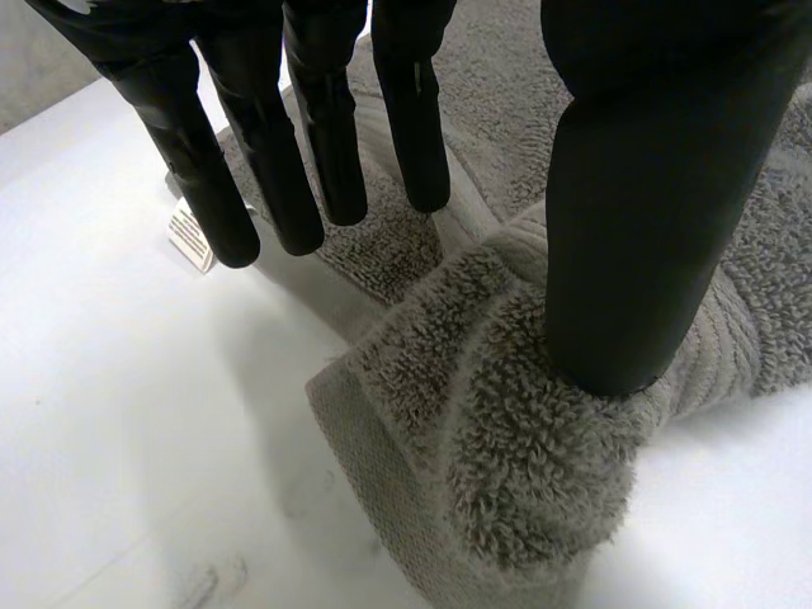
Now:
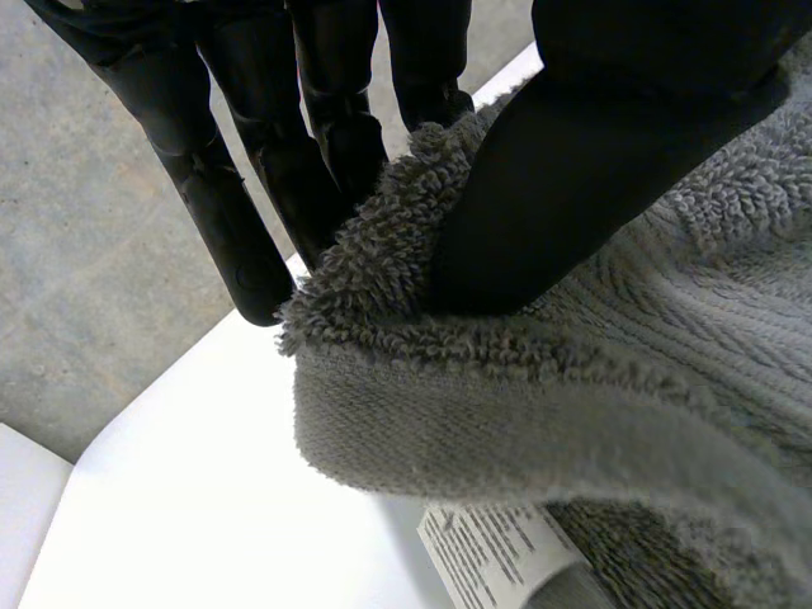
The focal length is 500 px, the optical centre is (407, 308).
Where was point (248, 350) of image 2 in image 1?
[21, 169]
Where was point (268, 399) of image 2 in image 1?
[35, 210]
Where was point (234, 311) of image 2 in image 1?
[10, 131]
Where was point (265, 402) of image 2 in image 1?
[32, 213]
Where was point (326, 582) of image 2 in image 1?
[60, 328]
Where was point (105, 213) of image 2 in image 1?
out of view
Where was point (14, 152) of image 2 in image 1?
out of view
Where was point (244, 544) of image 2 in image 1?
out of view
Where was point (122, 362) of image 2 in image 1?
out of view
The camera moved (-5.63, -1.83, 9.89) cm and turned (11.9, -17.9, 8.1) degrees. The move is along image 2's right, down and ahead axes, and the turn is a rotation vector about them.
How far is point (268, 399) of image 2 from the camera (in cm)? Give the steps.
In image 1: (35, 210)
Lens distortion: small
With the camera's turn undone = (35, 210) rotated by (-11.9, 17.9, -8.1) degrees = (238, 357)
Disparity in y = 357 - 399 = -42 px
Pixels from centre = 357 - 308 = 49 px
Depth = (focal length · move down - pixels from centre · move ahead) / disparity = (500 · (-1.83) - 49 · 9.89) / (-42) = (-915 - 484.61) / (-42) = -1399.61 / (-42) = 33.3 cm
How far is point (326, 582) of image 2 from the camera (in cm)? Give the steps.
In image 1: (60, 328)
Lens distortion: small
With the camera's turn undone = (60, 328) rotated by (-11.9, 17.9, -8.1) degrees = (260, 458)
Disparity in y = 458 - 582 = -124 px
Pixels from centre = 458 - 308 = 150 px
Depth = (focal length · move down - pixels from centre · move ahead) / disparity = (500 · (-1.83) - 150 · 9.89) / (-124) = (-915 - 1483.5) / (-124) = -2398.5 / (-124) = 19.3 cm
